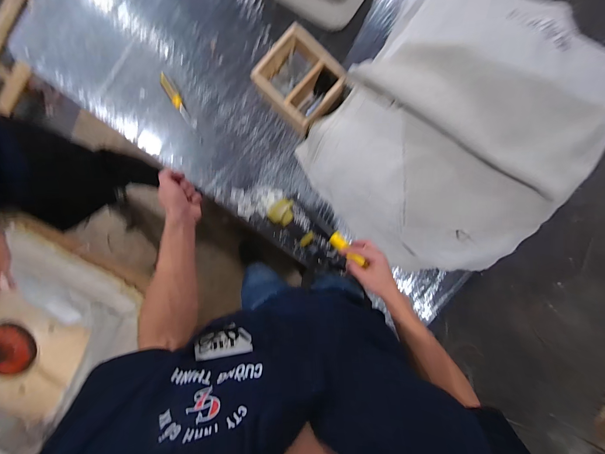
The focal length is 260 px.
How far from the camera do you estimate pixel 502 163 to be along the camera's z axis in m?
0.65

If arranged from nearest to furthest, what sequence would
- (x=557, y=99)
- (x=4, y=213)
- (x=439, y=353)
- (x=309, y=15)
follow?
1. (x=439, y=353)
2. (x=557, y=99)
3. (x=4, y=213)
4. (x=309, y=15)

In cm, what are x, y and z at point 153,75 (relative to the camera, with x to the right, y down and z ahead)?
(-50.8, -51.7, 90.3)

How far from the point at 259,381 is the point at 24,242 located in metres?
0.78

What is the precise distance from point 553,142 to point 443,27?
0.38 m

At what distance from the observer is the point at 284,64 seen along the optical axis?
32.80 inches

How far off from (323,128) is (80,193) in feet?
3.16

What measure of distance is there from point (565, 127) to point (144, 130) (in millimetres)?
1209

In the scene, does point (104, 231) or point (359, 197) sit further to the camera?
point (104, 231)

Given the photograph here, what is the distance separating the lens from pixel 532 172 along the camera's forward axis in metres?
0.64

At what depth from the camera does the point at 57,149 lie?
87.4cm

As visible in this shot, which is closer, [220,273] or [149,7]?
[149,7]

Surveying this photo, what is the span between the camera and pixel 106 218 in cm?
146.5

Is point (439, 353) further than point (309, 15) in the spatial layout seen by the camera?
No

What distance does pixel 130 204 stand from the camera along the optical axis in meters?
1.53

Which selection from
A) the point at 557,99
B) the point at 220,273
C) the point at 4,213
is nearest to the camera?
the point at 557,99

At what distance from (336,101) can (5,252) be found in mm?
949

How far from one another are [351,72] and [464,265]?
0.61 metres

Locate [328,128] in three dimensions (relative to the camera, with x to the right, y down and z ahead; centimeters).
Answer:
(7.3, -27.1, 73.3)

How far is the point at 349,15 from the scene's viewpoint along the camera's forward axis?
32.63 inches

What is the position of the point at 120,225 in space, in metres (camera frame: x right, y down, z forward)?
(-1.047, -0.009, 1.528)

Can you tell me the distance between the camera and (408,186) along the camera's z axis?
70.7 cm

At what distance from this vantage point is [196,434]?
0.648 ft
